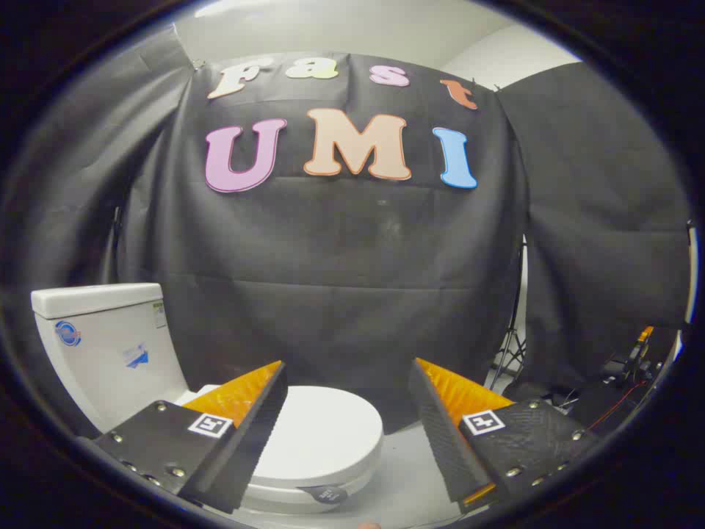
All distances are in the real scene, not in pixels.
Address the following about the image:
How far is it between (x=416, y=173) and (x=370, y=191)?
204 millimetres

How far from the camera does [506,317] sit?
78.5cm

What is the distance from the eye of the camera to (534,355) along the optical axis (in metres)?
0.73

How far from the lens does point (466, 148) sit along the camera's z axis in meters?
0.84

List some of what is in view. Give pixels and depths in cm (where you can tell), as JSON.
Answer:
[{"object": "black cloth wall", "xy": [346, 280], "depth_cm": 72.5}, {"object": "white tank", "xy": [100, 345]}, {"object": "toilet lid", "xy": [320, 433]}, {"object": "tripod", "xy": [513, 345], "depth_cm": 87.2}]

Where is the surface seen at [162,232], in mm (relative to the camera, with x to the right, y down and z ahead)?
(-668, -138, 650)

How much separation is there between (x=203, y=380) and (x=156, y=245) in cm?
58.6

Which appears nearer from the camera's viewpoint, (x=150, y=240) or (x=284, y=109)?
(x=150, y=240)

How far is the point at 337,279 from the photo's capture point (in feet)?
2.37

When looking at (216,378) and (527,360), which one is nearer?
(216,378)

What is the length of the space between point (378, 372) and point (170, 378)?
60.3 centimetres

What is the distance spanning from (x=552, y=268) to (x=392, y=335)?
0.76 metres

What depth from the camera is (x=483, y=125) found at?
2.847ft

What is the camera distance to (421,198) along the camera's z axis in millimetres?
784

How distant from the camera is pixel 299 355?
2.267 feet

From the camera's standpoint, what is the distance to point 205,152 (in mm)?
695

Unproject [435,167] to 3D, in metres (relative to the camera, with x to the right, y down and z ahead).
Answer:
(0.313, -0.422, 0.807)
